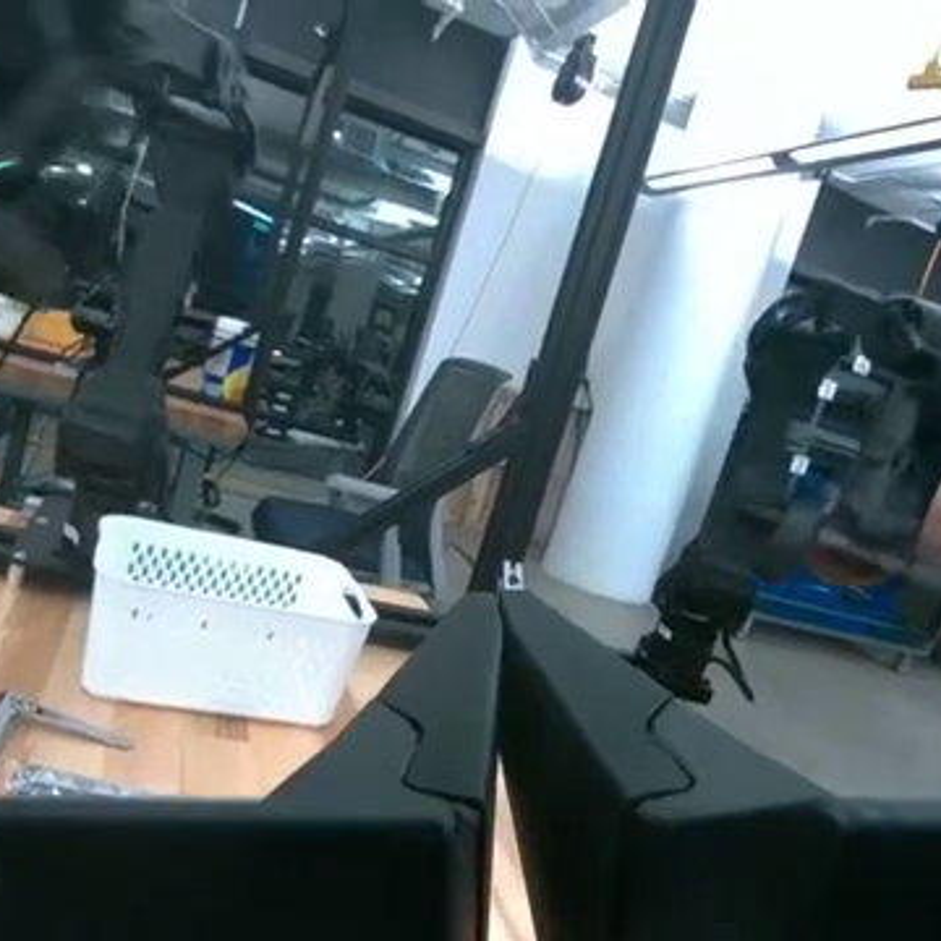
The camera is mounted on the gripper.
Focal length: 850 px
Input: Rotating the image by a half turn, which half holds the basket seen at <231, 618>, right or left?
a. left b. right
Output: b
Input: A hand reaching in from which edge of the photo is more likely to knock the basket seen at <231, 618>, right or left?
a. right b. left
Output: b
